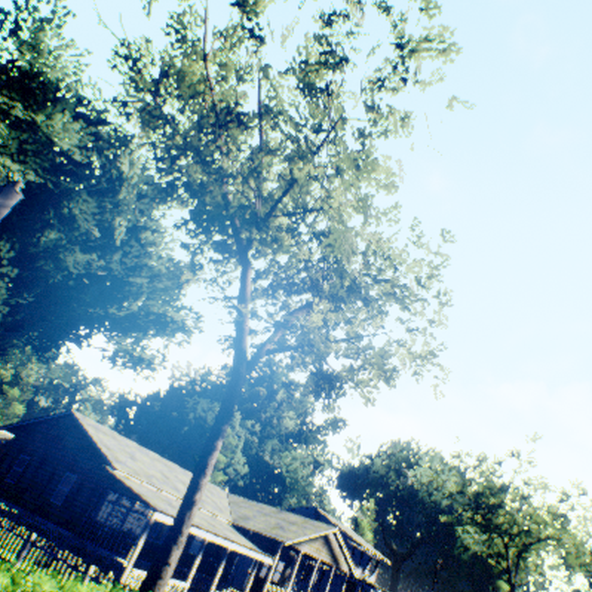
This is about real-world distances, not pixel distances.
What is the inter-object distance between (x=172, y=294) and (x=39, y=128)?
21.1 meters

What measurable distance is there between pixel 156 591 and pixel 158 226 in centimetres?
4441

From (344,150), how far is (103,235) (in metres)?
45.5

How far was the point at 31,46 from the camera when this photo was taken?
40.2 m

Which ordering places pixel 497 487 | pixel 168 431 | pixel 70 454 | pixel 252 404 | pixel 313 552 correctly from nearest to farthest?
pixel 70 454 → pixel 313 552 → pixel 497 487 → pixel 168 431 → pixel 252 404

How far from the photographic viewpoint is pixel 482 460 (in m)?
45.9

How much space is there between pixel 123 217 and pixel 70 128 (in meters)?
8.87

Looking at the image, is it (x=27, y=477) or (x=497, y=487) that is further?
(x=497, y=487)

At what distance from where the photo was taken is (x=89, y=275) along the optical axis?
56.0 meters

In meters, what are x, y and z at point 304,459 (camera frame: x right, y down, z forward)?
(1.33, 21.80, 61.16)

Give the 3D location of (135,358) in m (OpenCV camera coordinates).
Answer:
(-18.58, 7.65, 56.74)

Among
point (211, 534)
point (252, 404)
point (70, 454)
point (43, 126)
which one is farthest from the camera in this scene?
point (252, 404)

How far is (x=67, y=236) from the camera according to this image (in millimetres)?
46235

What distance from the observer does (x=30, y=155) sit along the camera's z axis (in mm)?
39899

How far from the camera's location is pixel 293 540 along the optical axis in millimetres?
27877

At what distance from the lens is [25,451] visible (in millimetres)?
29078

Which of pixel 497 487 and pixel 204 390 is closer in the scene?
pixel 497 487

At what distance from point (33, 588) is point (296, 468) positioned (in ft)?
190

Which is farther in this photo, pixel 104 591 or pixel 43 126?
pixel 43 126

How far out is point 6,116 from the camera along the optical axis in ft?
138

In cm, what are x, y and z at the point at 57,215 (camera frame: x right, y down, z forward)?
(-2141, -694, 4530)

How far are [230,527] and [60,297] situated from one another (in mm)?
31826

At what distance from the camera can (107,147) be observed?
48.1m
